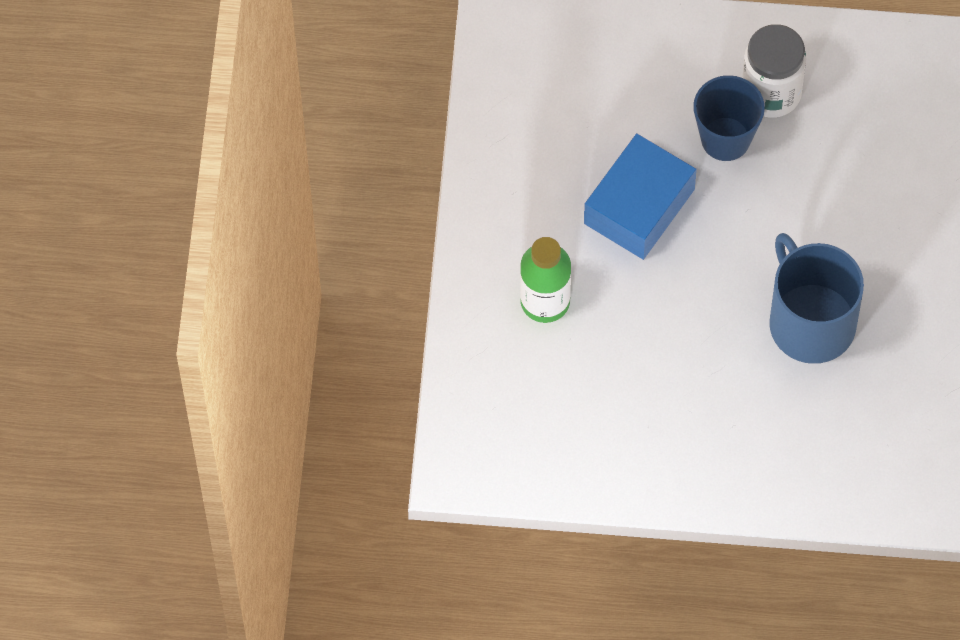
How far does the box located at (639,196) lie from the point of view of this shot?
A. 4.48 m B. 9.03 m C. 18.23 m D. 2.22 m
A

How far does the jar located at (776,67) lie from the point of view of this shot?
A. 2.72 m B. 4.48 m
B

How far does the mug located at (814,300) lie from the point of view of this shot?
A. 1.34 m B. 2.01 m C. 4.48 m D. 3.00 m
C

